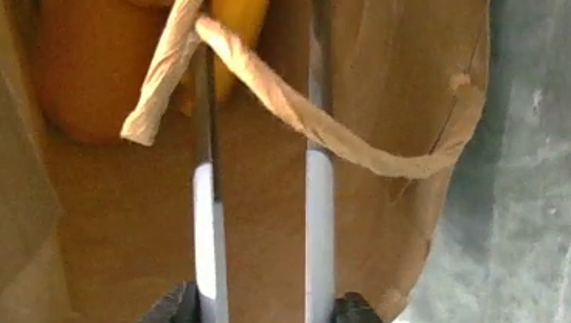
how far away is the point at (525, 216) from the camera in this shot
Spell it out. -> Seventeen centimetres.
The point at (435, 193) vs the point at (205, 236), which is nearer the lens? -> The point at (205, 236).
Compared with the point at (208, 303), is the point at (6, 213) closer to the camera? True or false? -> False.
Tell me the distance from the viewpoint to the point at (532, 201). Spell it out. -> Sixteen centimetres.
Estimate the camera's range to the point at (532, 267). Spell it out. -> Seventeen centimetres.
